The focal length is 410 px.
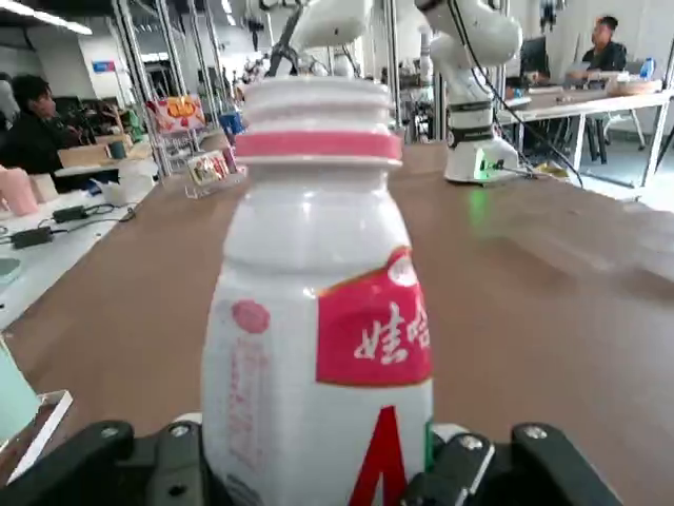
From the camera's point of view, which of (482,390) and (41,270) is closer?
(482,390)

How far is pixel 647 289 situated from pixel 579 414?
282mm

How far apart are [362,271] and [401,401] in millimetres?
30

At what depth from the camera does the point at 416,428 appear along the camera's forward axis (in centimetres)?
9.2

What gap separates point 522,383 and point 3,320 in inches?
30.58

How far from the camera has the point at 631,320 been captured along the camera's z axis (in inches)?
19.28

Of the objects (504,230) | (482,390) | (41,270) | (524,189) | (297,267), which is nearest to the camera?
(297,267)

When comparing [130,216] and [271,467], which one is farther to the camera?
[130,216]

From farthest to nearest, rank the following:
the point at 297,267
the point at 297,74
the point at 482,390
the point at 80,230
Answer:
the point at 80,230
the point at 297,74
the point at 482,390
the point at 297,267

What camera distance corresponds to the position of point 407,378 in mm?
88

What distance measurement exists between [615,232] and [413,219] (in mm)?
375

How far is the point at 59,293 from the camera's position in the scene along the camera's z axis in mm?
741

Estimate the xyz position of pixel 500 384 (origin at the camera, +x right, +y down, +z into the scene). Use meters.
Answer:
(0.167, 0.129, 0.419)

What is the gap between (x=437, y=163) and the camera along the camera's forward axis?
136.5 cm

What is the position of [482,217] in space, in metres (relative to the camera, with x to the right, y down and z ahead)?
(0.304, -0.087, 0.863)

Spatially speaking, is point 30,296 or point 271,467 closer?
point 271,467

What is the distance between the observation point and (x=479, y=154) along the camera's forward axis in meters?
1.073

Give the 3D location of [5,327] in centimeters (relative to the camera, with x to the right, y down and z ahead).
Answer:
(-52.8, 10.9, 64.2)

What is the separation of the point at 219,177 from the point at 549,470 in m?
1.367

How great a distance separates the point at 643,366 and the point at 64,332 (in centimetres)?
75.0

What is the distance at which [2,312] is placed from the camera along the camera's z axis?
27.30 inches

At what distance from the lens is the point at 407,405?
0.293 feet

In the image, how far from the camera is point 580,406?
0.381 m
